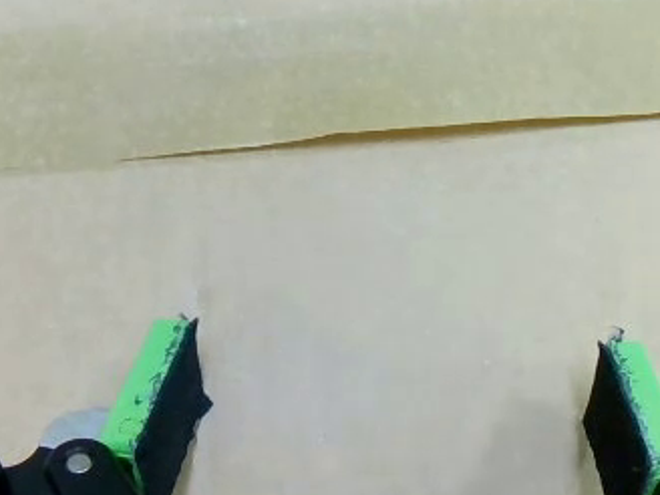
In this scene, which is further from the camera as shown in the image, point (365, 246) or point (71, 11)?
point (71, 11)

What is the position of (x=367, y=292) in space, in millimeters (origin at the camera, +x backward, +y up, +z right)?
(-165, -10, 8)

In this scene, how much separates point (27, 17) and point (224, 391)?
130 millimetres

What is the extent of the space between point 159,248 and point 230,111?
4.2 centimetres

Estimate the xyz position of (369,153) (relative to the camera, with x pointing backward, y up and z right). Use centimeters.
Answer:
(-18.2, 2.3, 1.0)

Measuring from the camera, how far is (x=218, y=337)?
0.164 metres

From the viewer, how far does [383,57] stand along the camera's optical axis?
0.196m

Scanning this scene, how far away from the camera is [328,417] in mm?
156

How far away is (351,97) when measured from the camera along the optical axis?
191 mm

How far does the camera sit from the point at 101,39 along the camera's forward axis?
199 millimetres

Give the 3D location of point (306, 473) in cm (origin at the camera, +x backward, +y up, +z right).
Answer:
(-14.9, -4.8, -0.5)

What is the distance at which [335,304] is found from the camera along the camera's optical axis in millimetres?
166

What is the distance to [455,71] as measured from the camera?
19.0 cm

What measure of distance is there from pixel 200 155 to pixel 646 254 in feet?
0.376

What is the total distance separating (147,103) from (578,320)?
0.403ft

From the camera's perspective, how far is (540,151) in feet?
0.587

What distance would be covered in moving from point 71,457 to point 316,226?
0.293 feet

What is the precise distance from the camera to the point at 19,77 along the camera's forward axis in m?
0.192

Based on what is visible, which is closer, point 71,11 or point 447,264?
point 447,264
